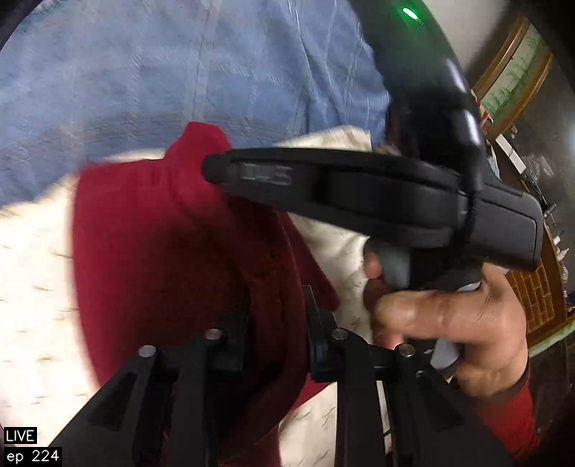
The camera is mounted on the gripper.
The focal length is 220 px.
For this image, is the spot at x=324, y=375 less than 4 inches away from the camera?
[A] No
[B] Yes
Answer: B
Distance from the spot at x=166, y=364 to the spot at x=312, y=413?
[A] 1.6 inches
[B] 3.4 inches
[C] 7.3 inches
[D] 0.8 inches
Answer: C
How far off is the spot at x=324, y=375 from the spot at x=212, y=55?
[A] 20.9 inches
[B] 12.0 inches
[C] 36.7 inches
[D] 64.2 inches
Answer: B
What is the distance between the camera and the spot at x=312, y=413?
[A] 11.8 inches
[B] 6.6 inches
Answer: B
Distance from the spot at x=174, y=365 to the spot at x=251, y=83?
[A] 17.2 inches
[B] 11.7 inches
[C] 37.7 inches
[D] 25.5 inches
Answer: B
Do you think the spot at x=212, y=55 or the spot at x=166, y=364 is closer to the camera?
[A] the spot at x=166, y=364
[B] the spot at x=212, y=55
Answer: A
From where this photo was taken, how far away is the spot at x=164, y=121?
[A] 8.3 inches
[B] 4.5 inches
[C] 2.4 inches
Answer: A
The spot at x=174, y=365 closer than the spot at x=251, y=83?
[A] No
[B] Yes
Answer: B
